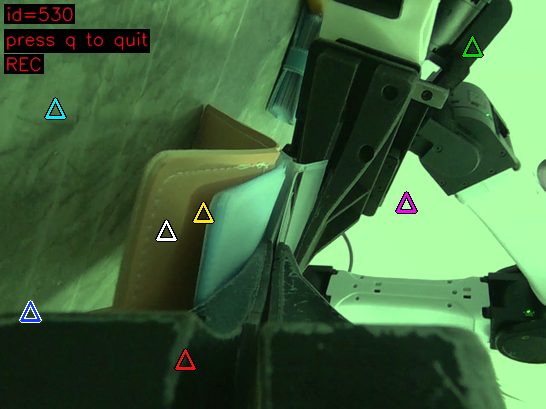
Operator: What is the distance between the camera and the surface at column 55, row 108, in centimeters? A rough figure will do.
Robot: 11 centimeters.
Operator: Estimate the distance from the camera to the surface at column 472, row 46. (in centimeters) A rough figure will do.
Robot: 24 centimeters.
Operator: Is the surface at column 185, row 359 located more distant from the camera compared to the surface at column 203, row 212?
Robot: No.
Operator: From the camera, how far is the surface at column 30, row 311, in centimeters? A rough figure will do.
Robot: 13 centimeters.
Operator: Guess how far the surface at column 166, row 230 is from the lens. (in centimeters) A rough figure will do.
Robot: 10 centimeters.
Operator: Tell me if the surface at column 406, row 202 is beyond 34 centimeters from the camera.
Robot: Yes.
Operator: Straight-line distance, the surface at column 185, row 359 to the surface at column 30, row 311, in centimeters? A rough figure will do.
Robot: 12 centimeters.
